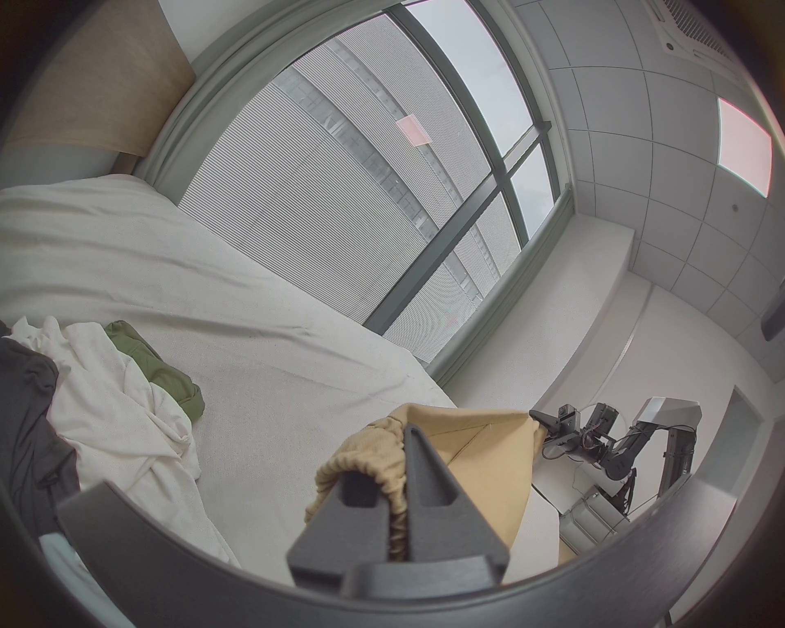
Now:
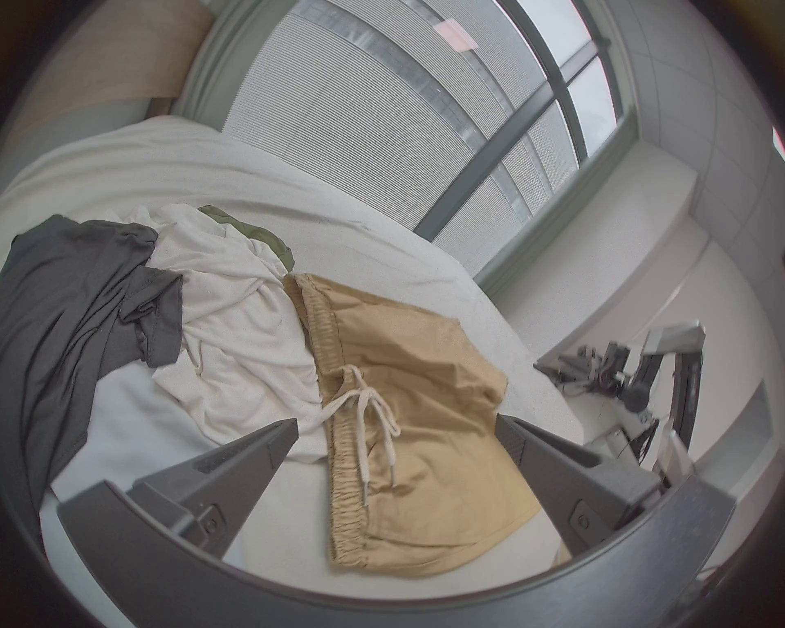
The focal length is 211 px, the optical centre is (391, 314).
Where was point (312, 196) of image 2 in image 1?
[252, 297]
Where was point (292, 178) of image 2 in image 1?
[235, 272]
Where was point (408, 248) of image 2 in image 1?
[353, 352]
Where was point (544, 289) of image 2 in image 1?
[498, 371]
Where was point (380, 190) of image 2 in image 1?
[331, 284]
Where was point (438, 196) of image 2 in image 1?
[389, 290]
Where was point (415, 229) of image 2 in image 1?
[366, 321]
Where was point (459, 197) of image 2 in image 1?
[409, 291]
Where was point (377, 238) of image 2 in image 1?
[319, 347]
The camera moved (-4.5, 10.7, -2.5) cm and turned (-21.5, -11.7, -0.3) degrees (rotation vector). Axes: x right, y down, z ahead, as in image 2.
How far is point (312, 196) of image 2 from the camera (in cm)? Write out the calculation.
Same point in image 1: (252, 297)
Lens distortion: too large to triangulate
Estimated depth: about 59.7 cm
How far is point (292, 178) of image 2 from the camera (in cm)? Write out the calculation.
Same point in image 1: (235, 272)
Lens distortion: too large to triangulate
Estimated depth: about 61.3 cm
